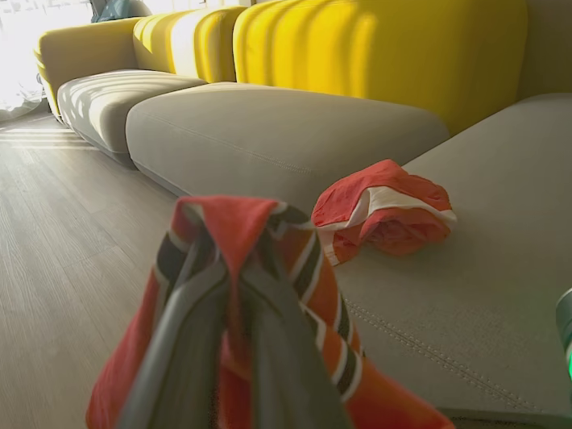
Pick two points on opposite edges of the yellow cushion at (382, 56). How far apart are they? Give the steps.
Physical span ≈ 117.1 cm
Opposite edges: (234, 56), (523, 56)
Span in pixels = 523 - 234 = 289 px
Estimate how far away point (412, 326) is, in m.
0.435
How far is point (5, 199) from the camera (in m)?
1.830
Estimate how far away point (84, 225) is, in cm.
149.0
